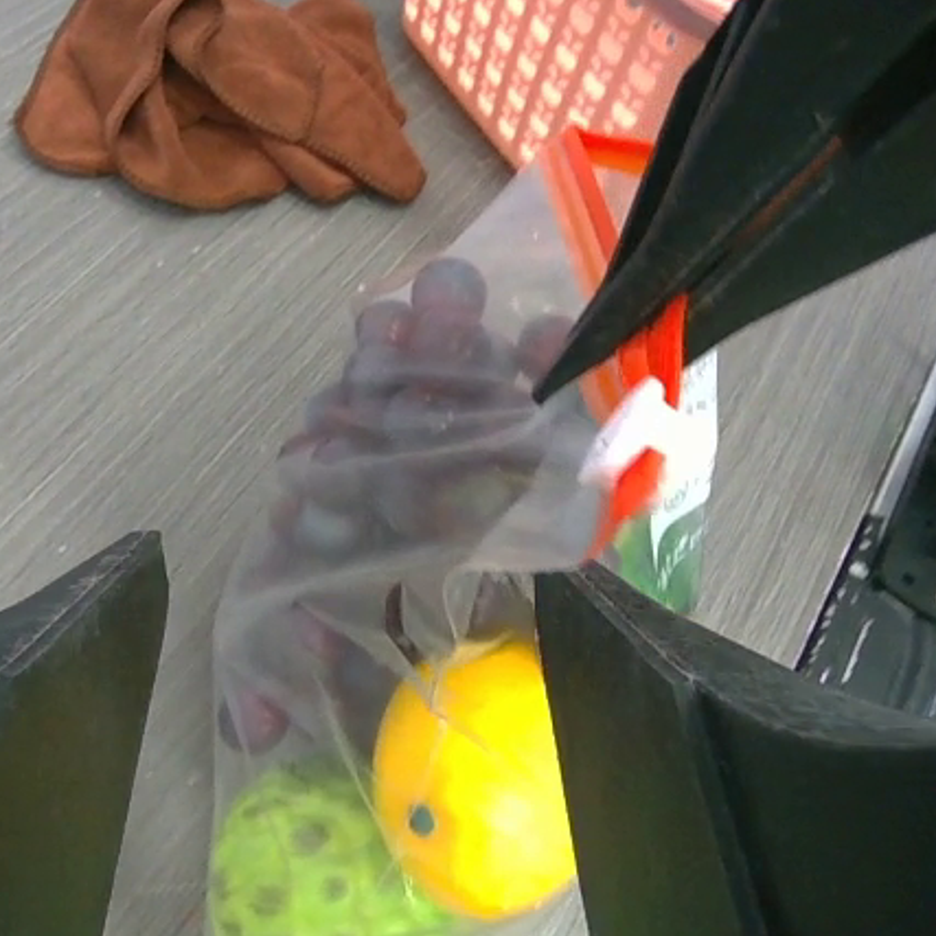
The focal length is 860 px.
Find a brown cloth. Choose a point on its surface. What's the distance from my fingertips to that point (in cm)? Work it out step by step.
Where the fingertips would meet: at (346, 556), depth ≈ 14.9 cm
Brown cloth: at (204, 82), depth ≈ 45.2 cm
Ahead = object depth - fingertip depth = 45.2 - 14.9 = 30.3 cm
Right of the fingertips ≈ -8.0 cm
Down from the fingertips ≈ -21.5 cm
Total distance = √(ahead² + right² + down²) = √(30.3² + (-8.0)² + (-21.5)²) = 38.0 cm
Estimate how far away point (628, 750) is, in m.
0.10
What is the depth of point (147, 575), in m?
0.13
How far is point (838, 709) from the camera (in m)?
0.08
